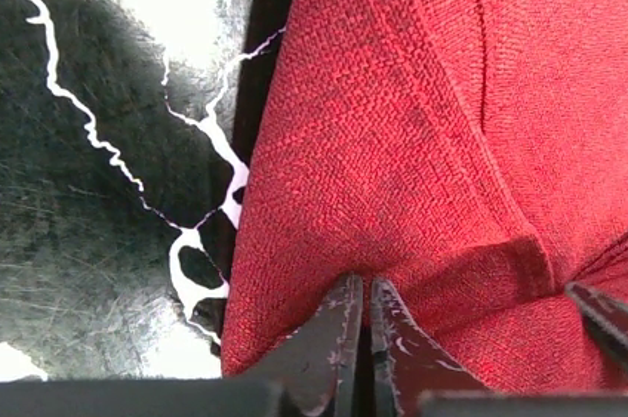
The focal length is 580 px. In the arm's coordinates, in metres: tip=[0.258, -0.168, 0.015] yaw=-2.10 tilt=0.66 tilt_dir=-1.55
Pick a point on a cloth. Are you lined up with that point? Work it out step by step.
Cloth: at (560, 68)
Going straight down, the gripper lands at: (356, 276)
Error right in the image ≈ 0.064 m
Error up in the image ≈ 0.047 m
Image right, in the arm's axes = (cos(yaw), sin(yaw)) = (cos(-2.10), sin(-2.10)) = (-0.505, -0.863)
Image up, in the arm's axes = (-sin(yaw), cos(yaw)) = (0.863, -0.505)
Move = error right × image right + error up × image up = 0.064 × (-0.505, -0.863) + 0.047 × (0.863, -0.505) = (0.008, -0.079) m
Goal = tip + move = (0.258, -0.168) + (0.008, -0.079) = (0.266, -0.247) m
Length of the move = √(0.008² + (-0.079)²) = 0.079 m
Lined up (within 0.02 m)? 0.079 ≥ 0.02, so no
